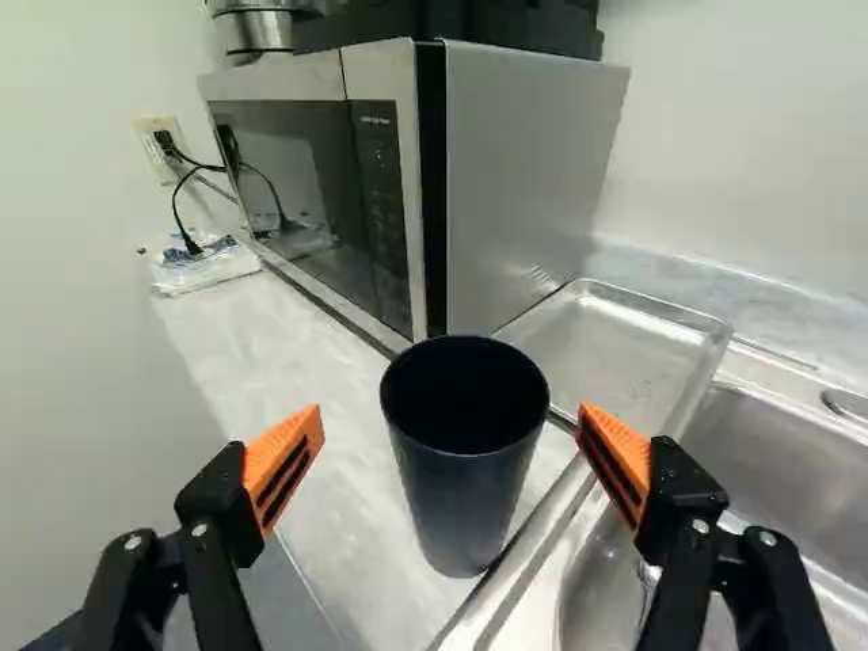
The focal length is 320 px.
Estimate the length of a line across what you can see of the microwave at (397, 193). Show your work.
True size ~ 60.6 cm
Endpoints: (244, 213), (606, 168)
Apparent size = sqrt((606 - 244)**2 + (213 - 168)**2) = 365 px
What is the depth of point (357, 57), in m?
0.24
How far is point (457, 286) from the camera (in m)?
0.34
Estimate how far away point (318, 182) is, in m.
0.36
